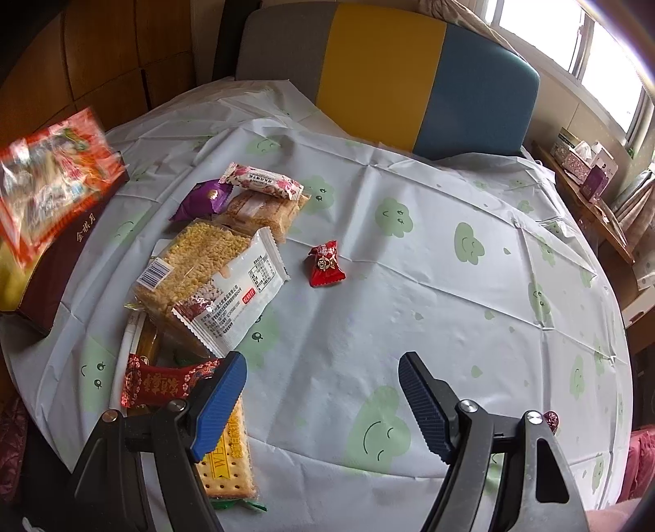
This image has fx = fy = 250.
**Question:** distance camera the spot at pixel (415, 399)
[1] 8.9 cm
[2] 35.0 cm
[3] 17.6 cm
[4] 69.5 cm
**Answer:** 1

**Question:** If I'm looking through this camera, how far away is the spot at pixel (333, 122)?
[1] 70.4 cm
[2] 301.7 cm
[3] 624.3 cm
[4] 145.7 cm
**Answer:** 1

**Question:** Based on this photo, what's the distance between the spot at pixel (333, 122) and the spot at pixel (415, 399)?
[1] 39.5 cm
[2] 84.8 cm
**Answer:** 2

